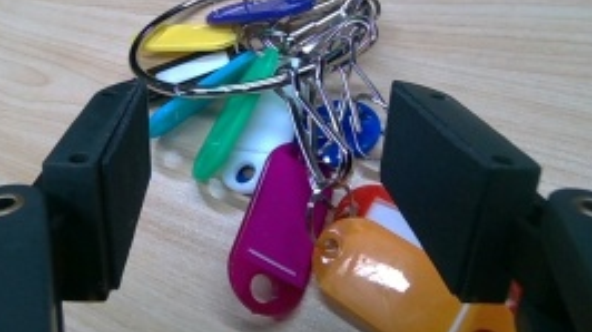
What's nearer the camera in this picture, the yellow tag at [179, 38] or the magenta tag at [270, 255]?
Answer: The magenta tag.
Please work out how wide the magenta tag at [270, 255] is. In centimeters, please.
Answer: 1.8 centimeters.
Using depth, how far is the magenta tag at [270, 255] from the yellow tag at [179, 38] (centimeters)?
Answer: 9.8 centimeters.
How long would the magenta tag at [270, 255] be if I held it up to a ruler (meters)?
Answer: 0.040 meters.
